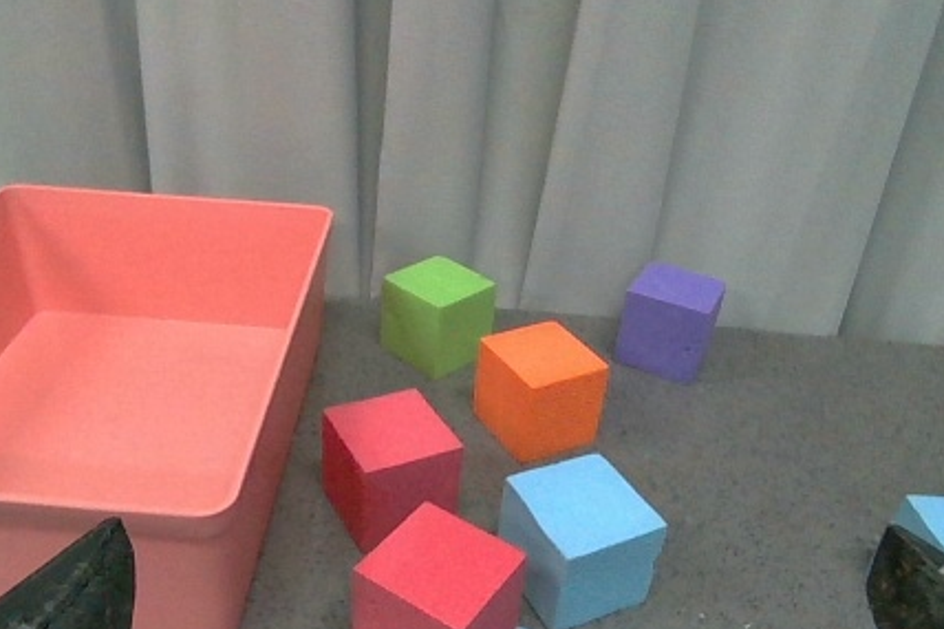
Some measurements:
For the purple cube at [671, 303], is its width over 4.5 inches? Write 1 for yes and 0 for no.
0
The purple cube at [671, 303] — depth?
63.3 centimeters
